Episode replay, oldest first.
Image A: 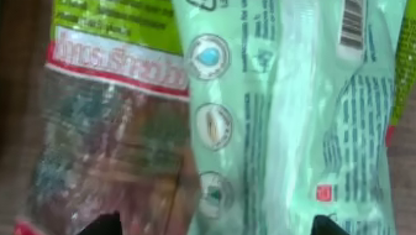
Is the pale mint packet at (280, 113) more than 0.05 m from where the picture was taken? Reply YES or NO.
YES

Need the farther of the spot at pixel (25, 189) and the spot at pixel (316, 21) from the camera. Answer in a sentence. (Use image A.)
The spot at pixel (25, 189) is further.

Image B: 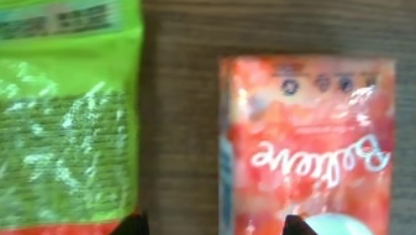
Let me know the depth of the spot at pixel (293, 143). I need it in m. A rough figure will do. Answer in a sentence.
I'd say 0.12 m.

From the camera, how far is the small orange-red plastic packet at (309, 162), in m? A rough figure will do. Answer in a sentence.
It's roughly 0.12 m from the lens.

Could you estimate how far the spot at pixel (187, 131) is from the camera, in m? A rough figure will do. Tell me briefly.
Roughly 0.14 m from the viewpoint.

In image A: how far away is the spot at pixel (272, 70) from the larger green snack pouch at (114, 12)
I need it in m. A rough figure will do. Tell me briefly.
About 0.06 m apart.

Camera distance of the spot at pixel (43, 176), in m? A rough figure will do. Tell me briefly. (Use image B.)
Depth: 0.12 m.

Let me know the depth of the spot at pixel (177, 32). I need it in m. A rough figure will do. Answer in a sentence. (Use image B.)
The spot at pixel (177, 32) sits about 0.14 m away.

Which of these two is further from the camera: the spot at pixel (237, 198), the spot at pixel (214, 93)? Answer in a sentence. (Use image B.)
My answer is the spot at pixel (214, 93).

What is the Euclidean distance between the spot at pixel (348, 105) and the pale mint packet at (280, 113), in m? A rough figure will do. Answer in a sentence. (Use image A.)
That's roughly 0.02 m.

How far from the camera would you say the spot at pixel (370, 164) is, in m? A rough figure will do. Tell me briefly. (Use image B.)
About 0.12 m.

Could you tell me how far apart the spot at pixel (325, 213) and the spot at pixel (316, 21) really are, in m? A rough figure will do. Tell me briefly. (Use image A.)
About 0.05 m, straight-line.

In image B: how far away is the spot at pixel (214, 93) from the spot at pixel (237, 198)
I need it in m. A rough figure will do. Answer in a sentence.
It comes to 0.04 m.

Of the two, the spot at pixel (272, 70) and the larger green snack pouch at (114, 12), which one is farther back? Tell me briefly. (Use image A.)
Farther: the larger green snack pouch at (114, 12)

